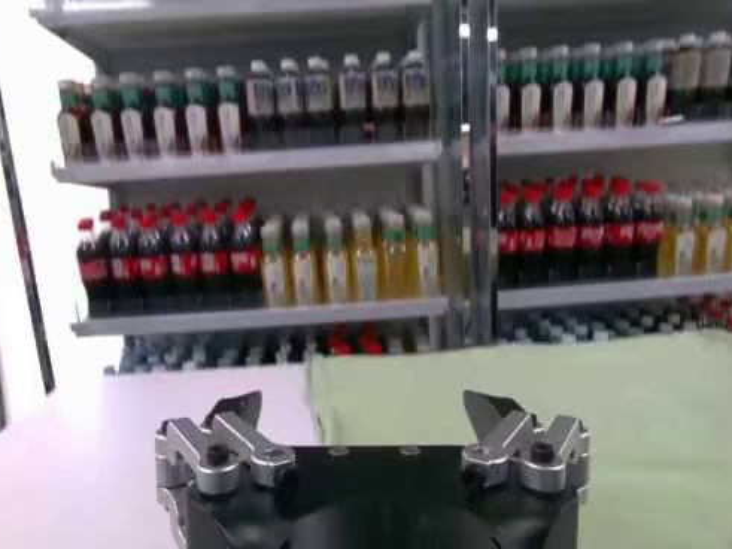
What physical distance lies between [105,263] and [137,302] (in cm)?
11.6

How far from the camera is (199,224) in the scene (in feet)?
3.732

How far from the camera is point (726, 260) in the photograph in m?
1.240

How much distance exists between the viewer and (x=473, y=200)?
3.410 ft

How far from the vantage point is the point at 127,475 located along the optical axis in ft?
1.349

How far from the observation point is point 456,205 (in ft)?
3.544

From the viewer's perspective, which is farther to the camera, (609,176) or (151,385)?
(609,176)

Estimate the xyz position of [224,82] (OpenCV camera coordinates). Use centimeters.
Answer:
(-32.2, -43.3, 109.8)

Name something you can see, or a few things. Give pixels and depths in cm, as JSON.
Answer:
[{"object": "shirt", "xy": [670, 425], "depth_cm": 46.2}]

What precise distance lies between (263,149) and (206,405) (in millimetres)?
743

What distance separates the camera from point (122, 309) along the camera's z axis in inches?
44.63

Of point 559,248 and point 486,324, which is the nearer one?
point 486,324

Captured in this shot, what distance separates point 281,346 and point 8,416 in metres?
1.315

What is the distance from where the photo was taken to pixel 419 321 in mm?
1421

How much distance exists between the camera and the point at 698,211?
1227 millimetres

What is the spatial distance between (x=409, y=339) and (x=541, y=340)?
341mm

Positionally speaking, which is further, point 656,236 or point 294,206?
point 294,206

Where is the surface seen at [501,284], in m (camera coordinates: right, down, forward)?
(0.323, 0.024, 1.204)
